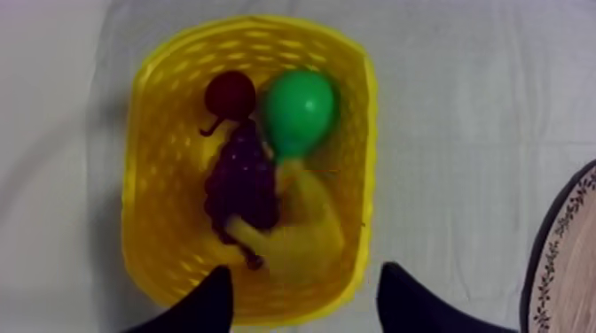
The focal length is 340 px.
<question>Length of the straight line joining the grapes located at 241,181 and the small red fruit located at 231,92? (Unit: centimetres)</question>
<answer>8.1 cm.</answer>
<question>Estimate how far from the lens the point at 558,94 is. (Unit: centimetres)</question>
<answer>31.7 cm.</answer>
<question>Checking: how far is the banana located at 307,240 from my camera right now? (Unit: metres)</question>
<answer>0.289 m.</answer>
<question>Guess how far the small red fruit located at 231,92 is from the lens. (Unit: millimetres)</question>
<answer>300 mm.</answer>
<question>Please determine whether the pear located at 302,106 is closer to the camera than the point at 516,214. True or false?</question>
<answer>True.</answer>
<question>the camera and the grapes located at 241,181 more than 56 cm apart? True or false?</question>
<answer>False.</answer>
